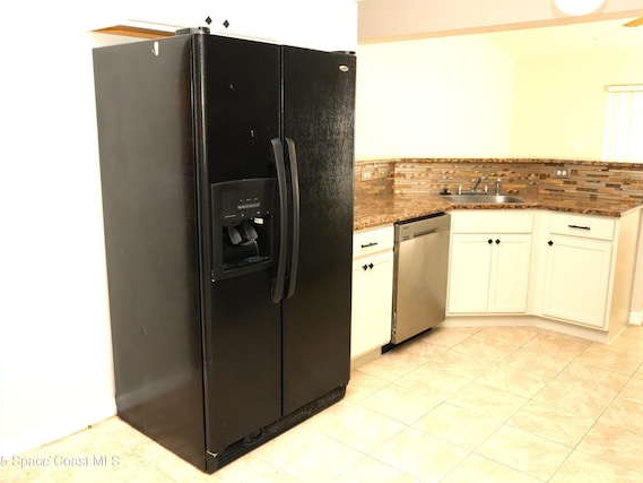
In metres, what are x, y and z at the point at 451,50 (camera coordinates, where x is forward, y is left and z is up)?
(6.14, -1.45, 2.12)

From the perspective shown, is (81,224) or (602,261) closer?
(81,224)

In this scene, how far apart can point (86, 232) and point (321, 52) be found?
134 centimetres

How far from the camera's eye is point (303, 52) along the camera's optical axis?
93.9 inches

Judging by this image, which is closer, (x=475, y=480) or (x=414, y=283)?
(x=475, y=480)

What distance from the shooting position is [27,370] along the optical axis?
2433mm

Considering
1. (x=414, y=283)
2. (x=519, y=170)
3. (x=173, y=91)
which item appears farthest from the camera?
(x=519, y=170)

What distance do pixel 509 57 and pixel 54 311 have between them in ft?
23.2

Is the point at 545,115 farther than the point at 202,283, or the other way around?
the point at 545,115

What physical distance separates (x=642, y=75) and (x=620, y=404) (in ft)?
18.8

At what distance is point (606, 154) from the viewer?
7511 mm

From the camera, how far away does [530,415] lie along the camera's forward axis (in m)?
2.81

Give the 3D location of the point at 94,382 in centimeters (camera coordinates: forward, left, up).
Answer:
(267, 109, -68)

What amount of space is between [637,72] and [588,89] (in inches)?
23.7

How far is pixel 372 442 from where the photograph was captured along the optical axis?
2552 mm

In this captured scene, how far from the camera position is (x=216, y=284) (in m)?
2.17

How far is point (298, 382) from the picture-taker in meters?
2.65

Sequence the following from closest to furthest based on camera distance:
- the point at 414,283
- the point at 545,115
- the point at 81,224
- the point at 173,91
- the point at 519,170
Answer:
the point at 173,91 → the point at 81,224 → the point at 414,283 → the point at 519,170 → the point at 545,115

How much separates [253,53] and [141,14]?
2.10 ft

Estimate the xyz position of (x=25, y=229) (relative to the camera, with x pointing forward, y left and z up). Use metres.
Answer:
(2.33, 1.24, 0.05)

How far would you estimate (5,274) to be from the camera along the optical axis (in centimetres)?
230

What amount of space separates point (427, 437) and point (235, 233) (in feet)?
4.35

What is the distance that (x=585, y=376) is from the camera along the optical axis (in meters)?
3.27
